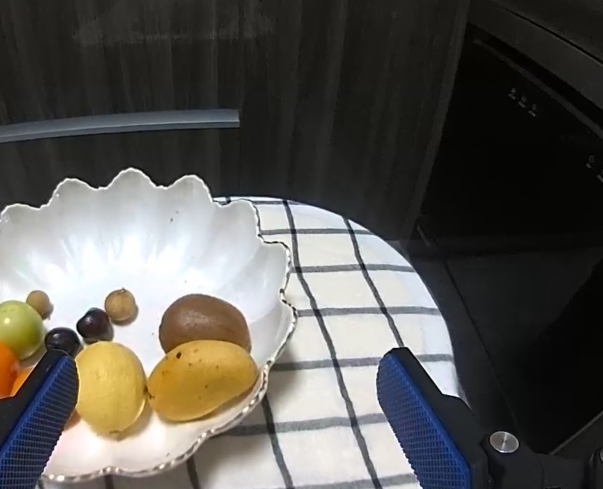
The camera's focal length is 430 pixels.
The extra depth of the spot at x=476, y=129 over the spot at x=290, y=414 is 16in.
From the viewpoint of this photo, the spot at x=322, y=142 is 33in away.
From where the picture was taken, the spot at x=189, y=101 is about 29in away.
Measured from the camera, the spot at x=207, y=474 is 10in away.
Measured in 3D, the distance from the spot at x=215, y=127 to the spot at x=207, y=474 is 25in.
The distance from the camera to the spot at x=131, y=155 comes out to 30in.
